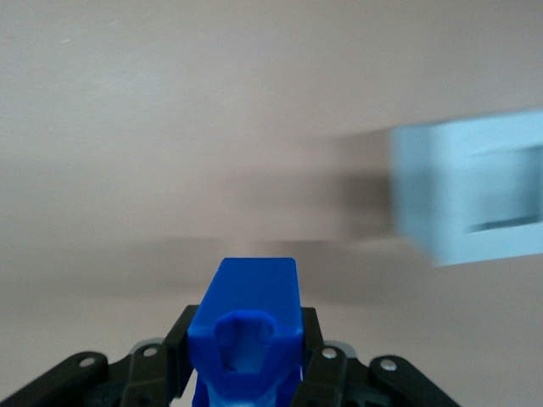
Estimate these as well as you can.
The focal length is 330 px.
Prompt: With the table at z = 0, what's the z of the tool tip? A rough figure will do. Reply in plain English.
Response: To bring its tips level with the table, the hand must descend 141 millimetres.

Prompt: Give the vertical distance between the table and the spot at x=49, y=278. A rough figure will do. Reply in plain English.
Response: Relative to the table, the height of the spot at x=49, y=278 is 0 millimetres.

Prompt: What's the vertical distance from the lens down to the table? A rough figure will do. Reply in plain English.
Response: The camera is 282 millimetres above the table.

